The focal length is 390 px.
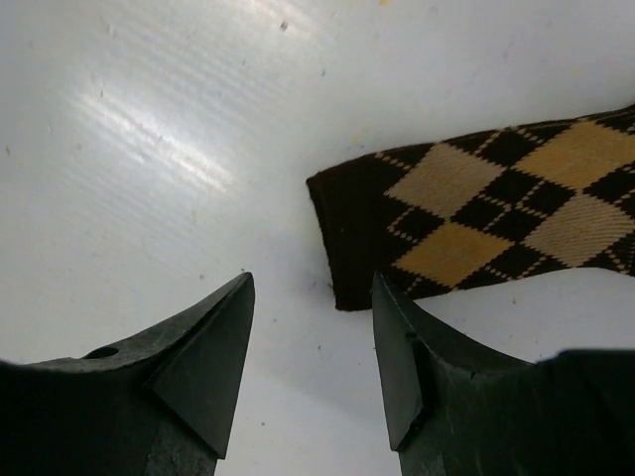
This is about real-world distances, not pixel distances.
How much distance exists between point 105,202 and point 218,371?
13.0 cm

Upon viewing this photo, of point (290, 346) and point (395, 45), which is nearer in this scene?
point (395, 45)

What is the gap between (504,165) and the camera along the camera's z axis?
0.171m

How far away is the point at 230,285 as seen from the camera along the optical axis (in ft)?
0.430

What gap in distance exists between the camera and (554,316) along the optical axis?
0.207 meters

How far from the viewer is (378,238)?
18.6cm

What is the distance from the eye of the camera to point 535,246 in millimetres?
182

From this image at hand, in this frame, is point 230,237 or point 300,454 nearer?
point 230,237

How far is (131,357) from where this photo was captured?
7.2 cm

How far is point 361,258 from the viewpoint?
190 mm

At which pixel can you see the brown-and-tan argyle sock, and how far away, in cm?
(476, 213), 17.8 cm

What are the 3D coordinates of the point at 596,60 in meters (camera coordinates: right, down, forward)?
(0.118, -0.076, 0.168)

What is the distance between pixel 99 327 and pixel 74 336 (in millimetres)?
16

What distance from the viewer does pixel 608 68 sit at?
6.63 inches

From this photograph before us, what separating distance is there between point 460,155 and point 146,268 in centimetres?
16.3

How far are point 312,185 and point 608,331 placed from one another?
0.587 ft

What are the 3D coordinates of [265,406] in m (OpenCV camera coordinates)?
(-0.035, 0.099, 0.226)

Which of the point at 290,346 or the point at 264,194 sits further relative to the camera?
the point at 290,346
